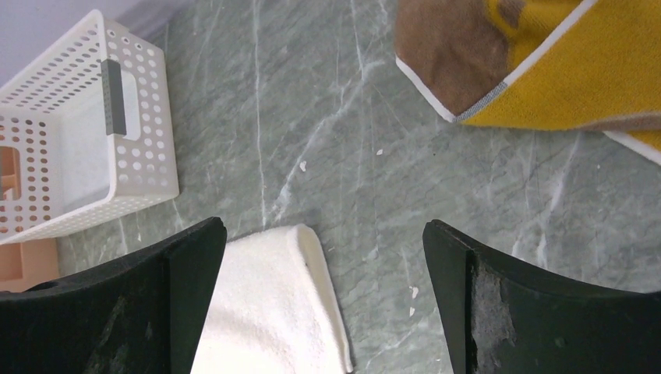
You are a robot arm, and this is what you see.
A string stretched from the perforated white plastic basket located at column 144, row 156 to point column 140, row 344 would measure 0.321 m.
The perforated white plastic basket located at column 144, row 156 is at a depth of 0.358 m.
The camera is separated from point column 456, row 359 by 0.109 m.
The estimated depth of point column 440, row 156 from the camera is 0.261 m.
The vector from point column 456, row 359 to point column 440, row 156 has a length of 0.176 m.
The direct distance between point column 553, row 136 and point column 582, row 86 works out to 0.038 m.
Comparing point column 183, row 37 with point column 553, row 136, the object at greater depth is point column 183, row 37.
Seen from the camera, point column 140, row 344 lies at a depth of 0.086 m.
